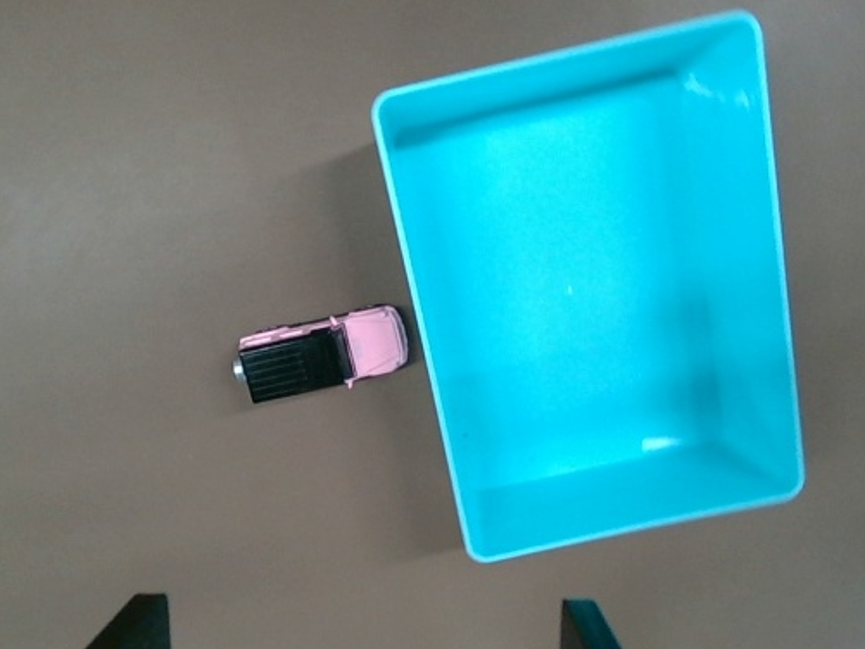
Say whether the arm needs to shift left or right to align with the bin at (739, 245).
right

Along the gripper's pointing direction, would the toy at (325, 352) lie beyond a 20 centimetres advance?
yes

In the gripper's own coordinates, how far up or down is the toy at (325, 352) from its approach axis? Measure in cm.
3.2 centimetres up

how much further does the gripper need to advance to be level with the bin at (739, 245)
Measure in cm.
about 30.5 centimetres

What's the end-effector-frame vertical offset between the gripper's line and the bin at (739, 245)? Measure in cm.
10.9 centimetres up

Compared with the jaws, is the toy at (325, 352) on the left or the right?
left

